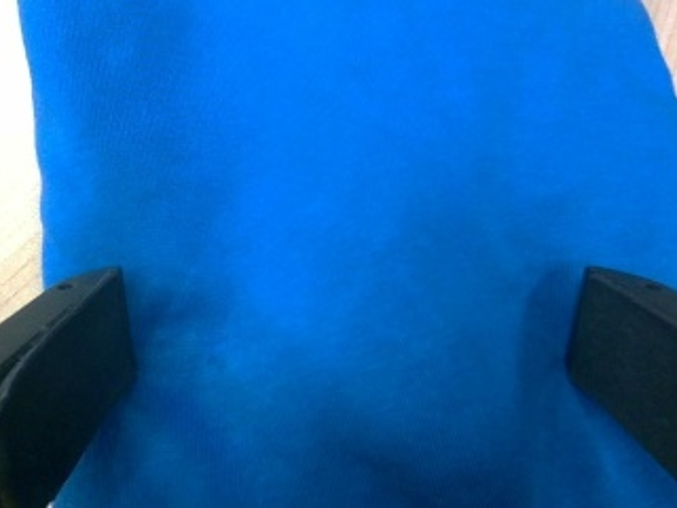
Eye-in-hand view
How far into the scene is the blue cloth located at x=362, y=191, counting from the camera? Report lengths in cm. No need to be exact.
Maybe 9cm.

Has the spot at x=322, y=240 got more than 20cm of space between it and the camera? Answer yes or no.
No

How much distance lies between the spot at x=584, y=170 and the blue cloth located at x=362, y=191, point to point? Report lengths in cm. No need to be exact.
Close to 5cm.

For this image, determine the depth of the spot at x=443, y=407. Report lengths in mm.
Looks like 86mm.

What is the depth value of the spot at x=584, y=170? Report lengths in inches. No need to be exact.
I'd estimate 4in.

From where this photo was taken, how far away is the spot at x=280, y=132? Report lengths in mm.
The spot at x=280, y=132 sits about 95mm away.

